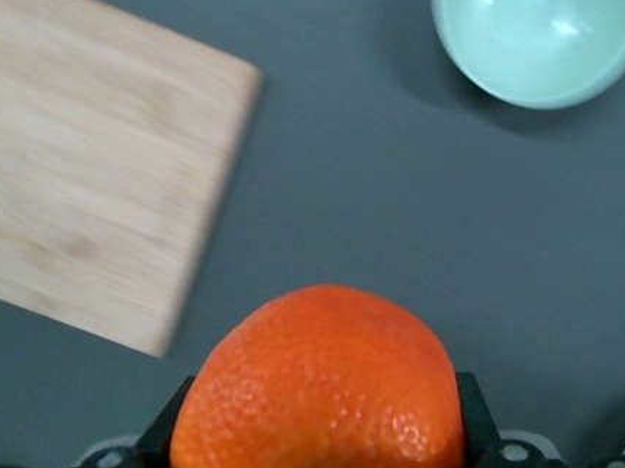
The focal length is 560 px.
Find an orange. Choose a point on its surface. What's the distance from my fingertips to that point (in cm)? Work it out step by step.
Where the fingertips would meet: at (331, 422), depth ~ 16.4 cm
Orange: at (319, 415), depth ~ 10.9 cm
Forward = object depth - fingertip depth = 10.9 - 16.4 = -5.5 cm
Right of the fingertips ~ 0.1 cm
Down from the fingertips ~ -2.3 cm
Straight-line distance = sqrt(forward**2 + right**2 + down**2) = sqrt((-5.5)**2 + 0.1**2 + (-2.3)**2) = 6.0 cm
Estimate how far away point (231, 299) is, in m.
0.447
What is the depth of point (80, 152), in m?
0.418
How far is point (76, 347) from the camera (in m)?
0.453
